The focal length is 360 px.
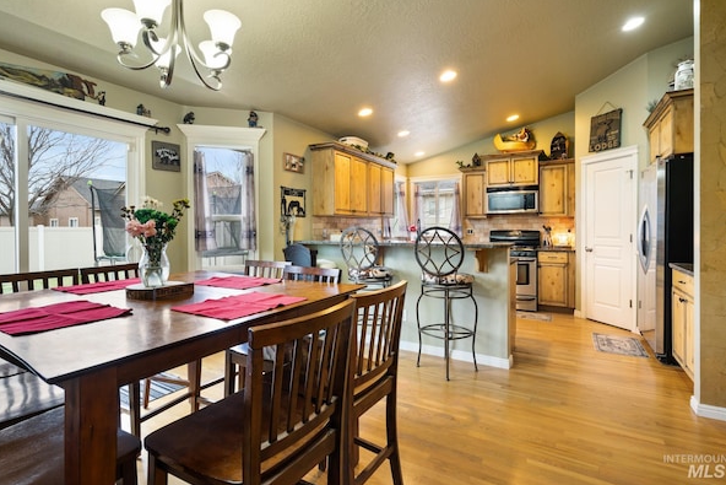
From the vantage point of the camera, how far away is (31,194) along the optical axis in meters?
2.79

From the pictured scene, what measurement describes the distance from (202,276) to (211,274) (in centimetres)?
9

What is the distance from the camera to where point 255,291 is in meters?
1.81

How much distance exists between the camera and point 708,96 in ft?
7.38

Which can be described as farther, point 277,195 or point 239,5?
point 277,195

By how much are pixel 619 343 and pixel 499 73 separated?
319cm

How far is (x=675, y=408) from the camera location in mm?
2420

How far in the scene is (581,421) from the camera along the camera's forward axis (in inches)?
88.8

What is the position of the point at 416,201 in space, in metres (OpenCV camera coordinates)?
(1.12, -0.85, 7.50)

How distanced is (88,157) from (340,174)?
2.71 meters

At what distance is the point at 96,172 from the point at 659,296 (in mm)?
5171

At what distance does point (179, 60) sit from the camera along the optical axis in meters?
2.91

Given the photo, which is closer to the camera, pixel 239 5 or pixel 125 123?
pixel 239 5

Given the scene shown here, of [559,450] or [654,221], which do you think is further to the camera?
[654,221]

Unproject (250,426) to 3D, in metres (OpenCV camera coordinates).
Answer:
(-0.27, 0.44, 0.87)

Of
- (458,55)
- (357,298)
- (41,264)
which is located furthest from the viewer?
(458,55)

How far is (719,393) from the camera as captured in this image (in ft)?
7.46

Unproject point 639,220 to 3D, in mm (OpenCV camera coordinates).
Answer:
(3056, -246, 3968)

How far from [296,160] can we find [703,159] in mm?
3817

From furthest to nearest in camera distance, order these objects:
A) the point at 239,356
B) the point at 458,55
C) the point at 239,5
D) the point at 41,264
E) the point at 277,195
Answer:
the point at 277,195 → the point at 458,55 → the point at 41,264 → the point at 239,5 → the point at 239,356

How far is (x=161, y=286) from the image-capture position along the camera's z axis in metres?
1.68

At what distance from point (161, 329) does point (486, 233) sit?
612 centimetres

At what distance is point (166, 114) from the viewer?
3.66m
